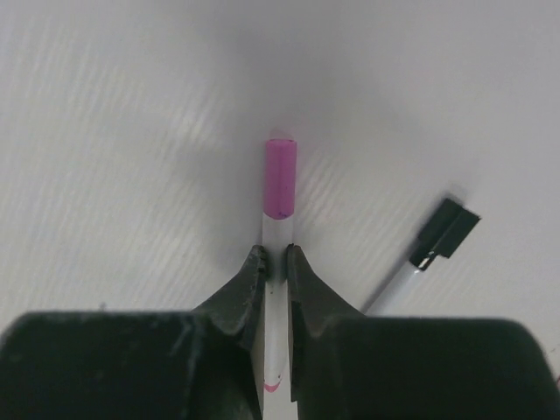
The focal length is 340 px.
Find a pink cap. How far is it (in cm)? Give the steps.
Pixel: (281, 149)
Edge pixels: (278, 219), (281, 139)
Apparent size = sqrt((281 - 278)**2 + (219 - 139)**2) = 80 px
Physical size ~ 3.2 cm
Distance = focal length * physical size / apparent size = 340 * 3.2 / 80 = 13.6 cm
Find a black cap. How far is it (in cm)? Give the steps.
Pixel: (451, 222)
Edge pixels: (418, 267), (463, 208)
Apparent size = sqrt((463 - 418)**2 + (267 - 208)**2) = 74 px
Physical size ~ 3.2 cm
Distance = focal length * physical size / apparent size = 340 * 3.2 / 74 = 14.7 cm
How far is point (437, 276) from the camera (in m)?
0.16
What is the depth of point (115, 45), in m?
0.12
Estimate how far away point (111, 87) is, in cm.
12.2
